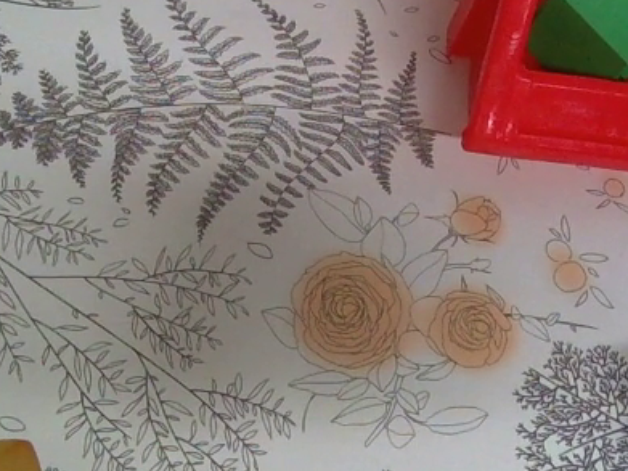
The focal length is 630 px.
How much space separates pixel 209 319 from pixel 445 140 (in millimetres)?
108

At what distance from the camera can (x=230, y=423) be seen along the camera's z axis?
192 millimetres

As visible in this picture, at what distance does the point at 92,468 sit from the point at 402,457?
0.304ft

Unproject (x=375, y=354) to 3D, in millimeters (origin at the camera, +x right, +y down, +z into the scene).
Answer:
(20, 39, 203)

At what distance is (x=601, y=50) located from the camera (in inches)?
8.53

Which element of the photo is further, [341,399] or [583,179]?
[583,179]

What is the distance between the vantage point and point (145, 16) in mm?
238

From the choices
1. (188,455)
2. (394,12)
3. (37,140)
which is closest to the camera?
(188,455)

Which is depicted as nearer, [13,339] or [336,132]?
[13,339]

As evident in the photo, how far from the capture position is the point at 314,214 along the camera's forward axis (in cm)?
21.8

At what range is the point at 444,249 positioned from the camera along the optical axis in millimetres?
218

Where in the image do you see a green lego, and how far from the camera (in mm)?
[615, 4], 219 mm

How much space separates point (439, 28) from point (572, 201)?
87 millimetres

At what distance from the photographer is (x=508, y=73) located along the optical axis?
0.187m

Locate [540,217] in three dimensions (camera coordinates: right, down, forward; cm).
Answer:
(8.3, -0.6, 22.6)

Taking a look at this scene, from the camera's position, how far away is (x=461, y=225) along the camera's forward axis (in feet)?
0.728

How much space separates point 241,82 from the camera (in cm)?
23.3

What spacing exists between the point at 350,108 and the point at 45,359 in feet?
0.440
